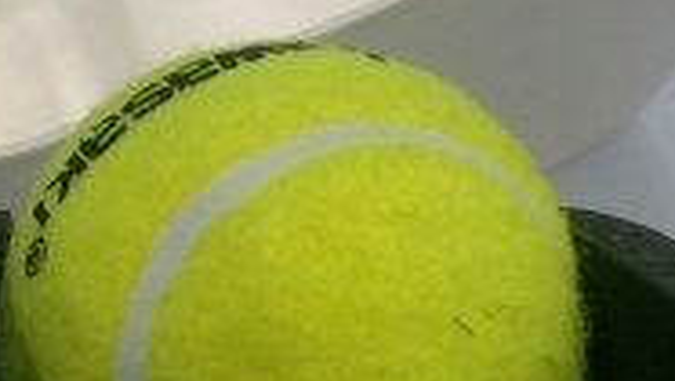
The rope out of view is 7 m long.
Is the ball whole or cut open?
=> Whole
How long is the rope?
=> The rope is 7 m long.
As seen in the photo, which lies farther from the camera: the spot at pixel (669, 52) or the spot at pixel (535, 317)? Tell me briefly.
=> The farther one is the spot at pixel (669, 52).
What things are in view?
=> Tennis ball, dark gripper parts, pale curved surface
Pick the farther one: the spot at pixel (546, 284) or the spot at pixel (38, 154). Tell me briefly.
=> The spot at pixel (38, 154) is deeper.
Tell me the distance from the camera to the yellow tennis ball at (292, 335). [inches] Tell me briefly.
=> 2.8 inches or so.
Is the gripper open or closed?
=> The gripper is open around the ball.
